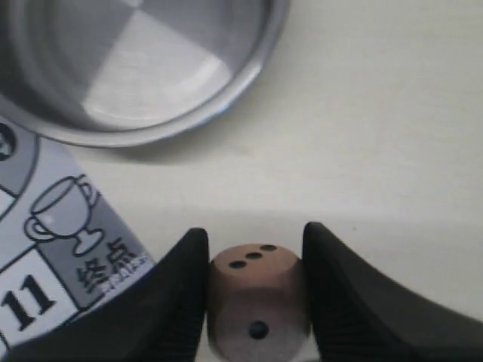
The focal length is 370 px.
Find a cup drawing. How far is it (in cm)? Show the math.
Location: (61, 211)
Edges: (61, 238), (84, 175)
Size in the image = √((84 - 61)² + (238 - 175)²) = 67 px
Physical size ≈ 3.9 cm
Distance from the camera = focal length · physical size / size in the image = 370 · 3.9 / 67 = 21.5 cm
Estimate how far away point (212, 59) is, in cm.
22.2
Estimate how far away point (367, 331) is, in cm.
6.4
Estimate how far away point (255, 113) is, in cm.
21.8
